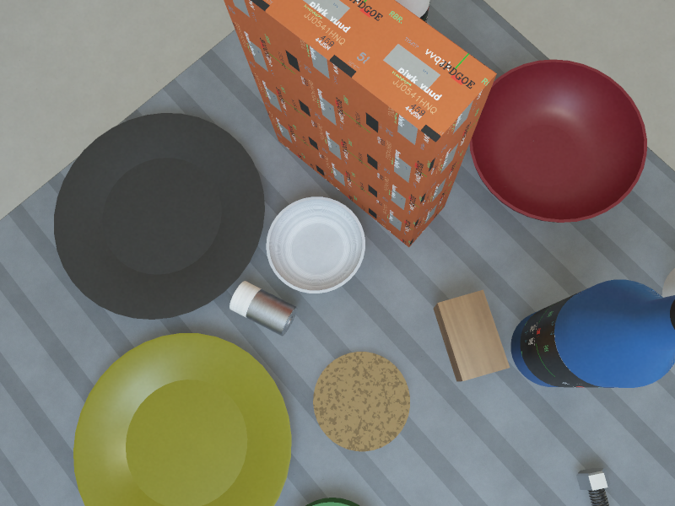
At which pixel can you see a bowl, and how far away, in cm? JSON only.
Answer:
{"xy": [315, 244], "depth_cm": 63.5}

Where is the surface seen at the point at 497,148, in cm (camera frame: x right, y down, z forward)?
(17.2, -11.2, 64.3)

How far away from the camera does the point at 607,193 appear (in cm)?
60.6

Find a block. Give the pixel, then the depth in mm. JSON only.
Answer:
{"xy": [470, 336], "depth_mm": 566}

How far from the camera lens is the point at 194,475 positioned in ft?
1.940

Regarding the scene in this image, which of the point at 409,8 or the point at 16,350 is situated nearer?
the point at 409,8

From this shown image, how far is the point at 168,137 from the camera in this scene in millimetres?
665

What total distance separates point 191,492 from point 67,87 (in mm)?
1523

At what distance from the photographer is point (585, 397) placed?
58.9 cm

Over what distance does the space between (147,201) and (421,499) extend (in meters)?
0.421

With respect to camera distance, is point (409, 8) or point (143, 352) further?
point (143, 352)

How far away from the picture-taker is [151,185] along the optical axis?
661 millimetres

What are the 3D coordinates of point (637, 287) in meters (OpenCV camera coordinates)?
(0.204, 0.023, 0.406)

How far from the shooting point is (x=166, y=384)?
2.008ft

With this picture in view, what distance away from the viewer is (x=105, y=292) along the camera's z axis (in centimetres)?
62.8

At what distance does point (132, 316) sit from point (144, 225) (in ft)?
0.331

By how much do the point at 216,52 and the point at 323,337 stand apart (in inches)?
13.94

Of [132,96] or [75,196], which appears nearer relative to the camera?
[75,196]

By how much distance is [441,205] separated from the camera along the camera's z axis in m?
0.608
